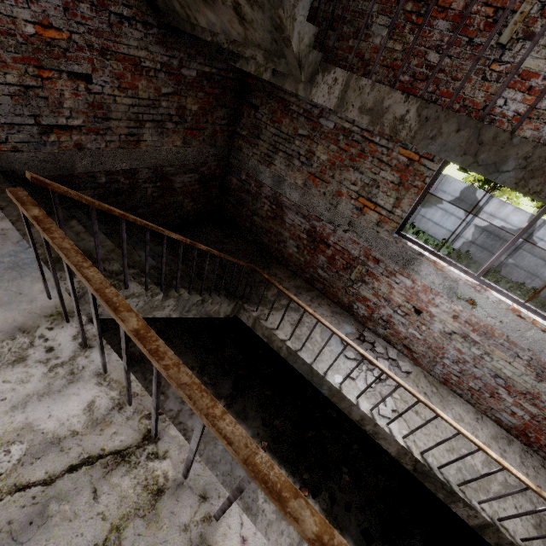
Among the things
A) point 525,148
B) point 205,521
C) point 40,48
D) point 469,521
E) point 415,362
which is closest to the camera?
point 205,521

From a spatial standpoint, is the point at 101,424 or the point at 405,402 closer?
the point at 101,424

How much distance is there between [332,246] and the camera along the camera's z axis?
5.08 metres

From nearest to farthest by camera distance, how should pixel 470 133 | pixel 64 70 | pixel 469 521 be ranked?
pixel 470 133, pixel 64 70, pixel 469 521

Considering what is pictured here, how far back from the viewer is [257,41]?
2.65m

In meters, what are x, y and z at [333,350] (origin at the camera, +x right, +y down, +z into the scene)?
(1.03, 1.30, 4.59)

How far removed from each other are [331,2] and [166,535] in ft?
18.5

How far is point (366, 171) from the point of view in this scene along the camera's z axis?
13.9ft

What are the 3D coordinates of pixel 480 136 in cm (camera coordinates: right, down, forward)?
(161, -106, 212)

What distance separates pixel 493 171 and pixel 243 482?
2.67 metres

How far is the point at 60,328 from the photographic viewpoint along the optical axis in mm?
1796

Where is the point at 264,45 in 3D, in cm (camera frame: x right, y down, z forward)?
(-8, -220, 264)

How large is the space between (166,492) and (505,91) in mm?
4725

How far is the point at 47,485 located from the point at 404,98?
135 inches

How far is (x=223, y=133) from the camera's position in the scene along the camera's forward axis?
5344 millimetres

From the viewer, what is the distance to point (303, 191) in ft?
16.5

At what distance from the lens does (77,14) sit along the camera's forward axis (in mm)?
2914

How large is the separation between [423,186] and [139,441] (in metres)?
4.28

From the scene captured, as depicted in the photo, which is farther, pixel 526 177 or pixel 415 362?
pixel 415 362

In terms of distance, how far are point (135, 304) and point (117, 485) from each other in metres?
1.64

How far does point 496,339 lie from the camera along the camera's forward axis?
3.98 metres

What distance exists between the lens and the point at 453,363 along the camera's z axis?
4.48m
